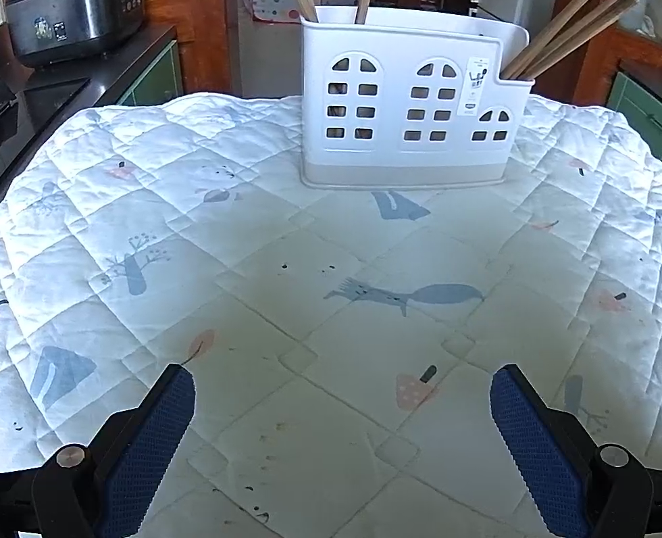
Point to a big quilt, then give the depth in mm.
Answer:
(338, 293), 274 mm

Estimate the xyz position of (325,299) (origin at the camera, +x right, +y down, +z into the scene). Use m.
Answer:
(-0.003, 0.019, 0.271)

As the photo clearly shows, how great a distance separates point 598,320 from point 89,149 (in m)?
0.511

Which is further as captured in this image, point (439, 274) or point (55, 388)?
point (439, 274)

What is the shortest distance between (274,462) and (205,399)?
0.175ft

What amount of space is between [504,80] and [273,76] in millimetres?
2505

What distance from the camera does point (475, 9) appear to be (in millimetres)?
1942

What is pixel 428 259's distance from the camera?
0.978ft

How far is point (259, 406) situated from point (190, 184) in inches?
8.57

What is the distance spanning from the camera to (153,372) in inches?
8.92

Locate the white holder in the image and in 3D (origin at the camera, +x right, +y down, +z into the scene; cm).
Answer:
(408, 111), at (6.0, -12.2, 30.4)

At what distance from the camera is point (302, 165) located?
1.231ft

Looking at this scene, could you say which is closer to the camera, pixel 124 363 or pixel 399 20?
pixel 124 363

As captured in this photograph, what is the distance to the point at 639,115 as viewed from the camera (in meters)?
0.961

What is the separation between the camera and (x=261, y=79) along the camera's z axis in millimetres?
2457

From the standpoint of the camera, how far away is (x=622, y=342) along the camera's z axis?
24.6cm

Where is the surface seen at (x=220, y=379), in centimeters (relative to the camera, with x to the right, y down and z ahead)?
(-6.3, 6.3, 22.7)

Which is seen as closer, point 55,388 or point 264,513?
point 264,513

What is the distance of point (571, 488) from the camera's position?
0.061 m
